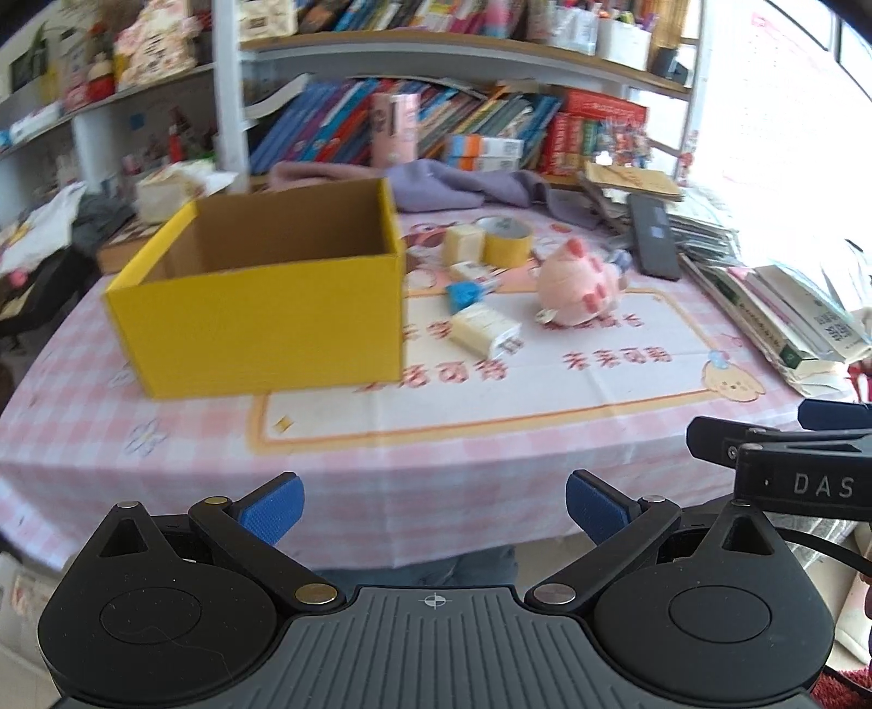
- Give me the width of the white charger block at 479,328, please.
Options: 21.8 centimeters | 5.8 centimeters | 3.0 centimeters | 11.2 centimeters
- 5.8 centimeters
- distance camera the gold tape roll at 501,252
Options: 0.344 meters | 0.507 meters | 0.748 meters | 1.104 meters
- 0.507 meters
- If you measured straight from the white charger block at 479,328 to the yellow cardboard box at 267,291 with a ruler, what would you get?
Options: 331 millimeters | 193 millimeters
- 193 millimeters
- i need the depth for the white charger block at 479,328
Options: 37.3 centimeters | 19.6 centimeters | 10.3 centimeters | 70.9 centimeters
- 37.3 centimeters
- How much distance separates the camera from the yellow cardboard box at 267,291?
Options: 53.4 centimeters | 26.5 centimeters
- 26.5 centimeters
